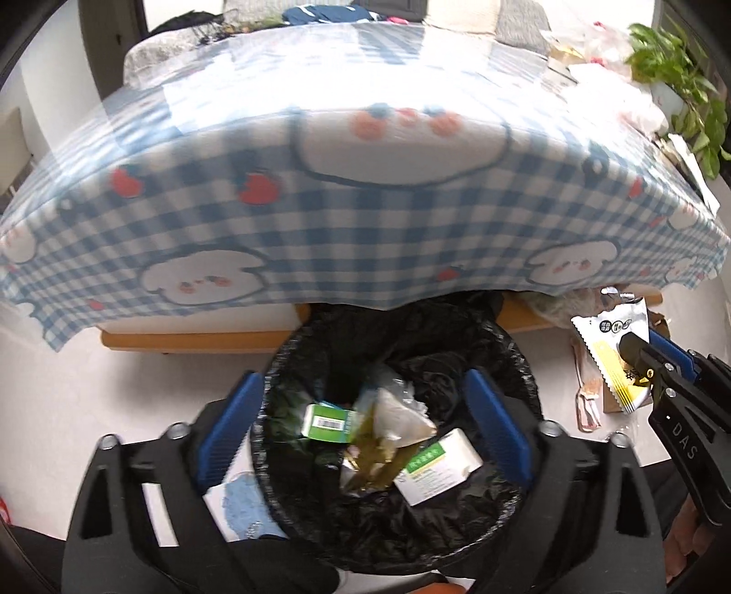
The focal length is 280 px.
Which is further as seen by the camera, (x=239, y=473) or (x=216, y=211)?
(x=239, y=473)

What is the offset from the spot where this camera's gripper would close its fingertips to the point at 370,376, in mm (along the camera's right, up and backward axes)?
(10, -73, -256)

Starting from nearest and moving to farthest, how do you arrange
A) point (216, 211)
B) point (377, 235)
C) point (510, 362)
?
point (216, 211)
point (377, 235)
point (510, 362)

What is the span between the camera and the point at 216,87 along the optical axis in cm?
12.8

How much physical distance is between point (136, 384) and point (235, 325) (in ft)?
1.313

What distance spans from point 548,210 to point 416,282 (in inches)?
4.66

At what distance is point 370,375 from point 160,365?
0.469 meters

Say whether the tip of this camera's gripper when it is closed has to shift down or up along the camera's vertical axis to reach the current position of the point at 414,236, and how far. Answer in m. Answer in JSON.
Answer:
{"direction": "up", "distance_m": 0.075}

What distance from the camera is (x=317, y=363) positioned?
0.993 ft

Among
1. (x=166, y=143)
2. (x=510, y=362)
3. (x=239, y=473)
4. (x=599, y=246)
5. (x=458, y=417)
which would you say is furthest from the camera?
(x=239, y=473)

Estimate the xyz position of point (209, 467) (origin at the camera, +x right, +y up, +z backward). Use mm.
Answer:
(-46, -49, -63)

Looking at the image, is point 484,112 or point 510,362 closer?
point 484,112

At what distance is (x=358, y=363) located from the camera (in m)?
0.362

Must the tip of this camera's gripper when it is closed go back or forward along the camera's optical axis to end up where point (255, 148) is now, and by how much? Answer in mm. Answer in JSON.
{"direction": "back", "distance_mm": 23}

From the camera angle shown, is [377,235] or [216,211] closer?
[216,211]

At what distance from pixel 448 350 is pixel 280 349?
186mm

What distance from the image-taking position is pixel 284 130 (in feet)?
0.338

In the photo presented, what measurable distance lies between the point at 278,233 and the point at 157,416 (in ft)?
1.810

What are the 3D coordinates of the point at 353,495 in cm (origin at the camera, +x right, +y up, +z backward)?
(-1.2, -25.8, -30.7)

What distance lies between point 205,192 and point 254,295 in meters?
0.115

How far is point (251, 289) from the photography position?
0.215m

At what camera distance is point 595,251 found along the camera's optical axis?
198 millimetres

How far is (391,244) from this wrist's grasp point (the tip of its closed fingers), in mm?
86

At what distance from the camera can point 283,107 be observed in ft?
0.328

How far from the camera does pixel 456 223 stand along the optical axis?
0.165 meters

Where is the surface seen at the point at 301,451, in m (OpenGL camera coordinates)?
(-0.065, -0.161, -0.265)

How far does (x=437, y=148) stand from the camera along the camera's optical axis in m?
0.116
